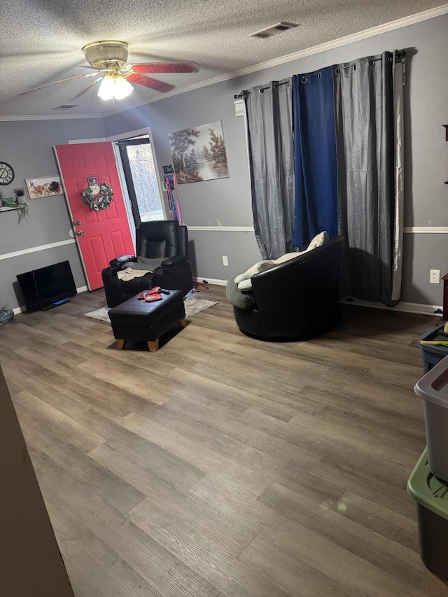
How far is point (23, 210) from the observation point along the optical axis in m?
5.27

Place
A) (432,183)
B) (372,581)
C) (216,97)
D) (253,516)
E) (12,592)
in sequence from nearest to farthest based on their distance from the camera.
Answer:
(12,592) < (372,581) < (253,516) < (432,183) < (216,97)

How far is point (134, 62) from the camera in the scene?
3.41 metres

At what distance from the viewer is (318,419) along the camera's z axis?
249 centimetres

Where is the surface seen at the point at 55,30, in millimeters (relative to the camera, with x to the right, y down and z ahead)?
(-989, -1575, 2410)

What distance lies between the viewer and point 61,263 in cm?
564

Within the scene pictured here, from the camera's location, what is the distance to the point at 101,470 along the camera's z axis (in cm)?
232

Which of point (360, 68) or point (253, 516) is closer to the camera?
point (253, 516)

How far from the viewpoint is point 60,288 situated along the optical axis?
5.63m

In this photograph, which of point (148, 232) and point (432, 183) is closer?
point (432, 183)

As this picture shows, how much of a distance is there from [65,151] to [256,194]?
9.26 ft

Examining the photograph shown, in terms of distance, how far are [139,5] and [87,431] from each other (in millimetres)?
2546

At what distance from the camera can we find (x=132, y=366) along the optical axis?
3.51 metres

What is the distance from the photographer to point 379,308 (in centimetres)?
395

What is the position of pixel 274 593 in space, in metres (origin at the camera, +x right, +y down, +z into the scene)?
(0.19, 1.11, 1.55)

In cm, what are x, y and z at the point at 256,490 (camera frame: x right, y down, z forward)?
(16, 95, 204)

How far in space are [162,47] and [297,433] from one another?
2.88 metres

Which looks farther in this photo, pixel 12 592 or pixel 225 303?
pixel 225 303

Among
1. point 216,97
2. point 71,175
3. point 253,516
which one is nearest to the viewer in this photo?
point 253,516

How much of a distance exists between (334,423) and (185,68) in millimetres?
2590

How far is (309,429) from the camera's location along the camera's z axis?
2.42 meters

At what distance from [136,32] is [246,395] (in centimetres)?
251

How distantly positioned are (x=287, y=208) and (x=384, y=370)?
204 cm
